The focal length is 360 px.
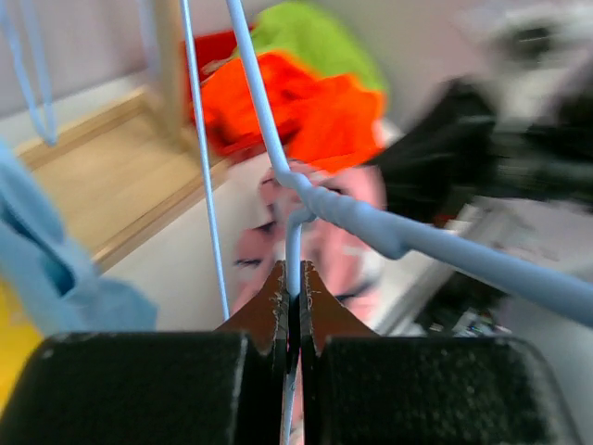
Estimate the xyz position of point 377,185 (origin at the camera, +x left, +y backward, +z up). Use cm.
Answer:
(-5.8, -26.8, 2.9)

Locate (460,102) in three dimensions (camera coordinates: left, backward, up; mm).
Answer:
(-110, -247, 84)

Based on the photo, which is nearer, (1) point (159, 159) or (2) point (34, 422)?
(2) point (34, 422)

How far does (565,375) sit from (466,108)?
680 millimetres

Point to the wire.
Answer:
[295,245]

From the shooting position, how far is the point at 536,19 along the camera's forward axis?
20.3 centimetres

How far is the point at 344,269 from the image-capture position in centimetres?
27.7

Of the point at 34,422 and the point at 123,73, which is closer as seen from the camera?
the point at 34,422

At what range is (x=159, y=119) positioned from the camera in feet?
2.201

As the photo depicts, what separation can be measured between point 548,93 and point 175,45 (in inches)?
18.64

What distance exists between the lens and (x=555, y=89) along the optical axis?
0.219 m

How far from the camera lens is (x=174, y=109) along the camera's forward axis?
621mm

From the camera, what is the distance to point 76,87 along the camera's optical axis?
0.697 meters

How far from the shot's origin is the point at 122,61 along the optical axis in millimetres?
725

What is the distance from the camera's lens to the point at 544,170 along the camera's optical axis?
9.78 inches

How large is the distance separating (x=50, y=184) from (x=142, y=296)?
0.245 metres

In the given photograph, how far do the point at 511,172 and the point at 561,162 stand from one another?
0.031m

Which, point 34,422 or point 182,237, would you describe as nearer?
point 34,422
